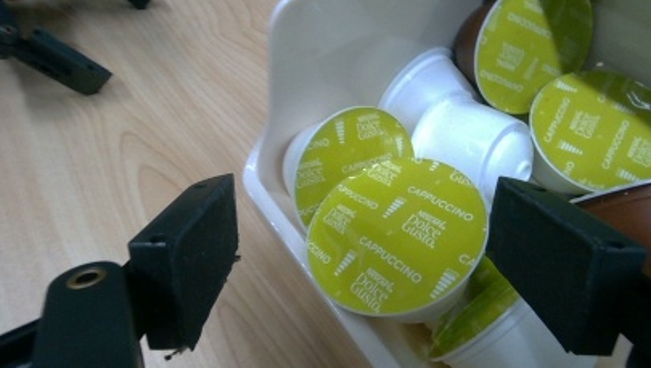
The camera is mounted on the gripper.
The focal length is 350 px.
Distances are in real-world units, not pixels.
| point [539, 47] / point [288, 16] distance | 104mm |
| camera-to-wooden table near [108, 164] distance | 194mm |
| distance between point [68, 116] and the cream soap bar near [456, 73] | not in frame |
